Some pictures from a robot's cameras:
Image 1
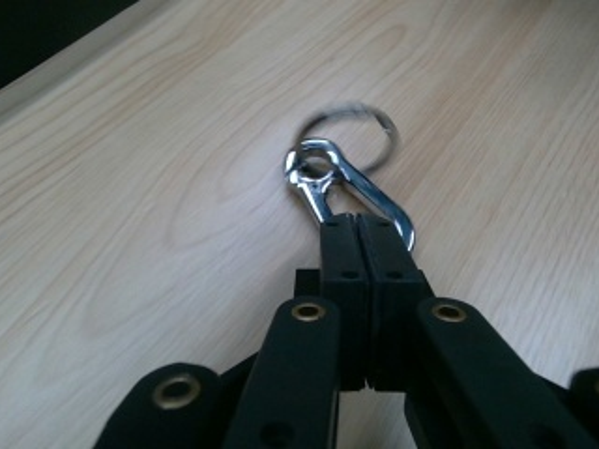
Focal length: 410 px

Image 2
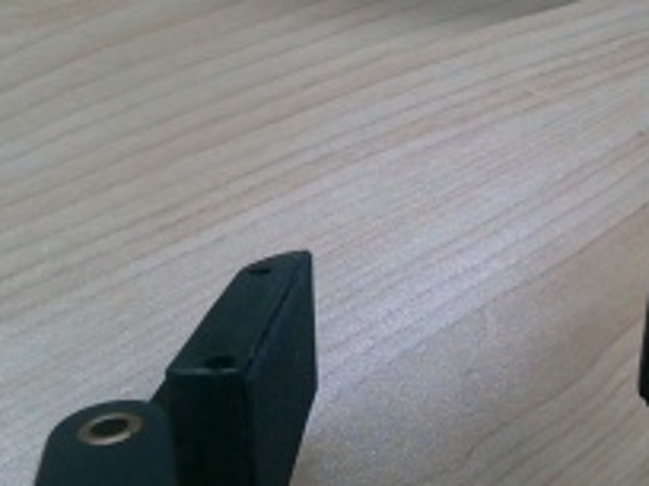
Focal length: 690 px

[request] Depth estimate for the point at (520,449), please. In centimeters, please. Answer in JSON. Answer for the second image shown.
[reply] {"answer_cm": 12}
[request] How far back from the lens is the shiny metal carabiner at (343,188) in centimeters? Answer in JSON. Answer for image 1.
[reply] {"answer_cm": 12}
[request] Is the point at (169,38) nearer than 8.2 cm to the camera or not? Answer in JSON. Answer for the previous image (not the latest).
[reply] {"answer": false}
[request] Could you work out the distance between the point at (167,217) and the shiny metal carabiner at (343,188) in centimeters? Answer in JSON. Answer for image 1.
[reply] {"answer_cm": 5}
